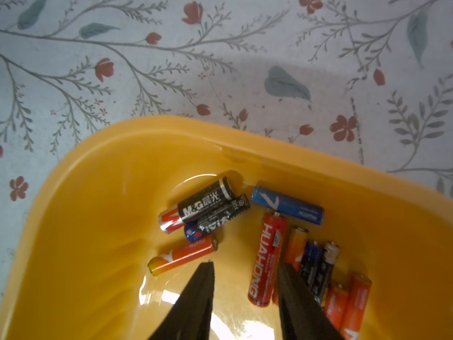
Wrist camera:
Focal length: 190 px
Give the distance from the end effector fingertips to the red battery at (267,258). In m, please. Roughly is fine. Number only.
0.02
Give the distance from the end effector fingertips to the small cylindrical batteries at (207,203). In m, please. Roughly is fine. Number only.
0.04
